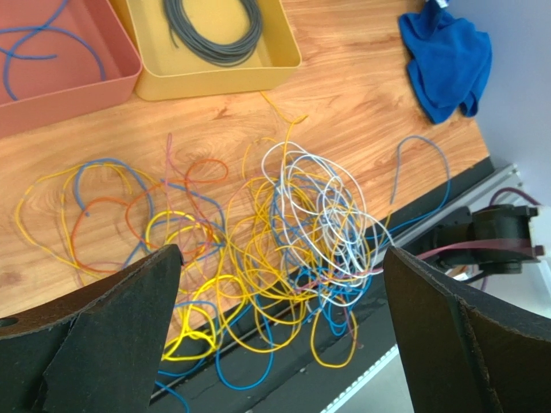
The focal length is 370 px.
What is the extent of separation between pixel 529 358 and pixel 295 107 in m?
0.459

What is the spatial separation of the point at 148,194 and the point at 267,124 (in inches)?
6.80

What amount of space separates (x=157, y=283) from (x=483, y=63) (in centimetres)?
70.7

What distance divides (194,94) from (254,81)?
70mm

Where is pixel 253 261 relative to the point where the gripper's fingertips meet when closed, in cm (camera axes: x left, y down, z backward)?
(2.7, 4.2, -27.0)

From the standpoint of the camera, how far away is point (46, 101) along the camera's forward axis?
0.303 metres

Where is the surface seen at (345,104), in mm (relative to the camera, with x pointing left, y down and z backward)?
(-101, -148, -539)

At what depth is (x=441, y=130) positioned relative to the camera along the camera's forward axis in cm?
64.3

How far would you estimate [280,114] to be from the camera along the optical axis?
1.561 feet

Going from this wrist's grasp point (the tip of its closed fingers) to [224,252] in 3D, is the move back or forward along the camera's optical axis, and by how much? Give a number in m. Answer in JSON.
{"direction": "forward", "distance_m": 0.254}

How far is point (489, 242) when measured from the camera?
46.5cm

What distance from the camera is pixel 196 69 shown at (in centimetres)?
42.9

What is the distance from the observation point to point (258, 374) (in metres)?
0.395

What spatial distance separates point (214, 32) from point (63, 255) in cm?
30.2

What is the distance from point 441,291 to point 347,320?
1.253ft

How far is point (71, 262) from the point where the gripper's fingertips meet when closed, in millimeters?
261

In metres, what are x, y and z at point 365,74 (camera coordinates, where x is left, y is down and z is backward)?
(-0.140, -0.203, -0.573)

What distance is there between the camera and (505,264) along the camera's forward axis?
47.2cm

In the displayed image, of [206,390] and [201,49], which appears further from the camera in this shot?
[201,49]

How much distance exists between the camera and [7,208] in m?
0.318

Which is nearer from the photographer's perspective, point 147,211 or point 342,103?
point 147,211

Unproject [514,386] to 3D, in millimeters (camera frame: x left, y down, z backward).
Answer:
(-42, 32, -64)

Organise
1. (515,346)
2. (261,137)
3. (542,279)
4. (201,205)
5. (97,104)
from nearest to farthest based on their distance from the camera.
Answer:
(515,346), (97,104), (201,205), (261,137), (542,279)

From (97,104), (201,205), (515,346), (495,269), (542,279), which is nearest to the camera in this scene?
(515,346)

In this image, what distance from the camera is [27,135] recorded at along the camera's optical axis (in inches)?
13.21

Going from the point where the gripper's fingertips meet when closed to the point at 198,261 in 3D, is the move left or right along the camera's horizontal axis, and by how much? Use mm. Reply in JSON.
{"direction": "left", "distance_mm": 82}

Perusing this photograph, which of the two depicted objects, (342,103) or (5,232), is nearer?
(5,232)
